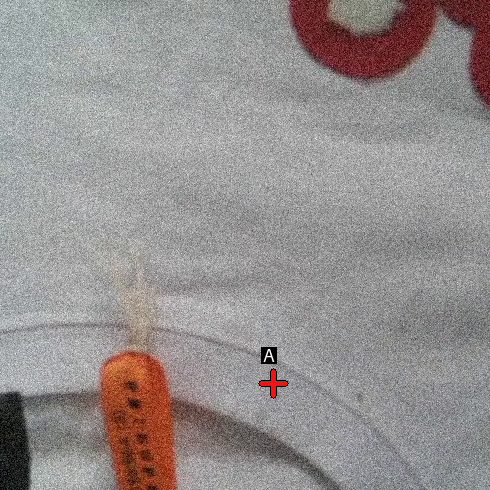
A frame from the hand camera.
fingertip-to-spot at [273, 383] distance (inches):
2.0
